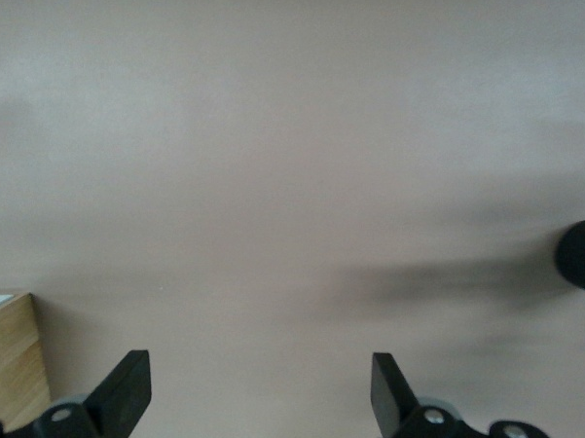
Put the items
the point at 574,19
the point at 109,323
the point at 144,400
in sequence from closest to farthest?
the point at 144,400 → the point at 574,19 → the point at 109,323

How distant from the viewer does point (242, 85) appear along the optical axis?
1.613ft

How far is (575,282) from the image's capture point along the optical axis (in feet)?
1.662

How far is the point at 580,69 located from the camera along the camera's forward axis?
0.486 meters

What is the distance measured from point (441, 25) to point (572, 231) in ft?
1.091

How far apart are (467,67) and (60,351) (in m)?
0.713

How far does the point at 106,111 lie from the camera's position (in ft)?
1.636

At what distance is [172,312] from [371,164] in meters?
0.359

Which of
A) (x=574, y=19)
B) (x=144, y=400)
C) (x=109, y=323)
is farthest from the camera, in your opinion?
(x=109, y=323)

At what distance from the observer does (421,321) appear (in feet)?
1.829

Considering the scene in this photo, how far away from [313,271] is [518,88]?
36.4 centimetres

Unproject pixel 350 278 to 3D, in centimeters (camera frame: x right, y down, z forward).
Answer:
(8.4, 8.7, 54.4)

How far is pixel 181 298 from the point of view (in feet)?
1.811

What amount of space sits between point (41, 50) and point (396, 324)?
615 millimetres

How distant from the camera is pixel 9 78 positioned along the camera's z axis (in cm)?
49.0

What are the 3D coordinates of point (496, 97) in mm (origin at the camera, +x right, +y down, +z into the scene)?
(268, -159, 493)

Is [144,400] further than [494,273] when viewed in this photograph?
No

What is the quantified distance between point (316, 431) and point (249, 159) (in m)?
0.443

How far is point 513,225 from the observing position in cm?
52.7

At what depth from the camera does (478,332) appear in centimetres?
56.0

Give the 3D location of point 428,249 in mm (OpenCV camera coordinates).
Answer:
(194, 44, 535)

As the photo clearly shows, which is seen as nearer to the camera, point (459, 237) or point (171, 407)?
point (459, 237)

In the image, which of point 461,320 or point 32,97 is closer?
point 32,97
